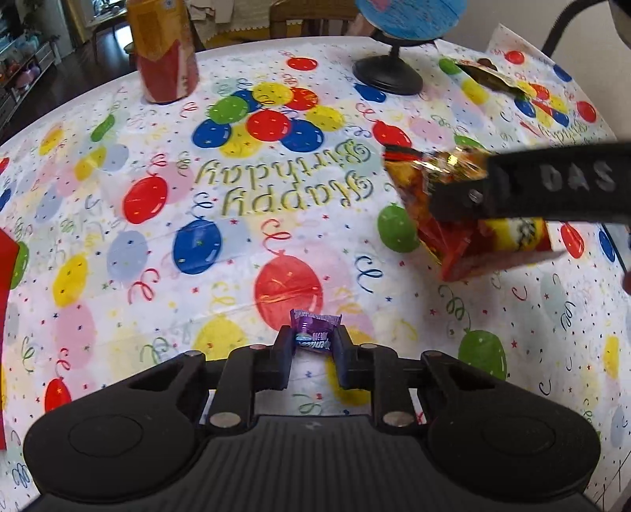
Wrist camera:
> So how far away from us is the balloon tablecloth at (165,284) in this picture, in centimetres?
The balloon tablecloth at (165,284) has a depth from the camera of 18.6 cm.
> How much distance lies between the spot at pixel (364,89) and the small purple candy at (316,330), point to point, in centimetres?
A straight line from the spot at pixel (364,89) to the small purple candy at (316,330) would be 29.6 cm long.
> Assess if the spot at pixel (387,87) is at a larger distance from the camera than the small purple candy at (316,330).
Yes
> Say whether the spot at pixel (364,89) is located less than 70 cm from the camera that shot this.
Yes
